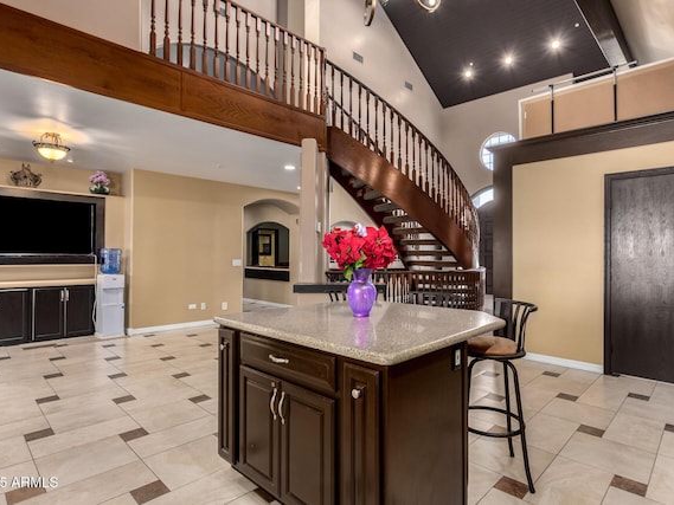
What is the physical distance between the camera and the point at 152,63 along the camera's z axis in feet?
11.7

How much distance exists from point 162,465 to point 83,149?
4451mm

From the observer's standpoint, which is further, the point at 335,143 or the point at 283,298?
the point at 283,298

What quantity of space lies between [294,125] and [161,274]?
139 inches

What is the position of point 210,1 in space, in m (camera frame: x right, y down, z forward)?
(-1.89, -3.76, 5.85)

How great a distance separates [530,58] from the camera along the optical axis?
8441mm

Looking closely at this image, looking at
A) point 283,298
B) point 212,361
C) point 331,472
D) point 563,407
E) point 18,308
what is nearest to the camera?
point 331,472

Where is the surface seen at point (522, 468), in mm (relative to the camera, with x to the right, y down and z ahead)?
(1105, 1286, 2240)

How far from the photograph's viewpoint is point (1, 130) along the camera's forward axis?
14.5ft

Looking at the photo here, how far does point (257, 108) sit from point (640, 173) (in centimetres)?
402

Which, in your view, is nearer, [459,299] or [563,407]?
[563,407]

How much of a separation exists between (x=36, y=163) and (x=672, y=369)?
8.38m

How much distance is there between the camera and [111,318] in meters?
5.94

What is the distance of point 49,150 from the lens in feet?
14.6

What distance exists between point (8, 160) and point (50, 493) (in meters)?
5.43

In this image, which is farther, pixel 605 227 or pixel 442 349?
pixel 605 227

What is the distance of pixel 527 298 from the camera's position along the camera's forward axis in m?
4.49

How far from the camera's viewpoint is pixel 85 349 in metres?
5.23

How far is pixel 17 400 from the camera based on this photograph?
344 centimetres

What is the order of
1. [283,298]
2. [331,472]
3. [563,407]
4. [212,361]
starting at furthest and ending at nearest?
[283,298] > [212,361] > [563,407] > [331,472]

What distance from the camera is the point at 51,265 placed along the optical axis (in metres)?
6.06

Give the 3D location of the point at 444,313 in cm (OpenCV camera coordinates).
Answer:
(62, 36, 220)

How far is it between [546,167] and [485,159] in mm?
5568
